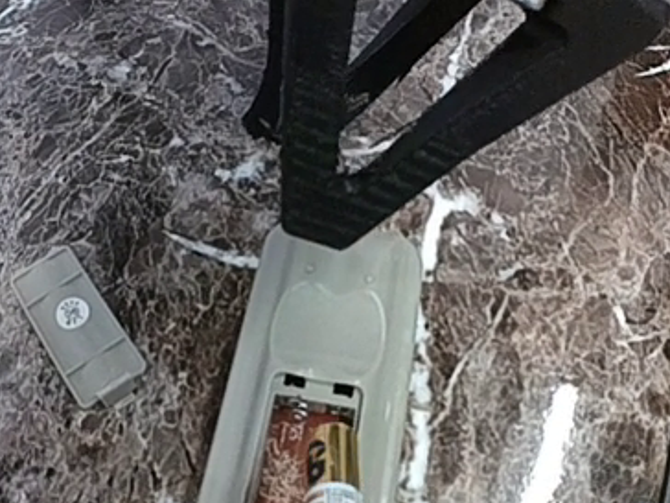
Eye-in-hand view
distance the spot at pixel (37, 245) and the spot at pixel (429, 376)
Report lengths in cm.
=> Roughly 13.8 cm.
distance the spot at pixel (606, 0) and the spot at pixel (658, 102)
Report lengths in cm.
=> Roughly 21.8 cm.
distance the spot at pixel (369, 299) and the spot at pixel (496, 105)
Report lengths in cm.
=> Roughly 8.4 cm.
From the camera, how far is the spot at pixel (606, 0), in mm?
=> Looks like 83 mm.
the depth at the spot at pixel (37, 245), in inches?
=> Its depth is about 8.0 in.
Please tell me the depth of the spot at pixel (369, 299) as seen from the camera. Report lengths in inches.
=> Roughly 6.9 in.
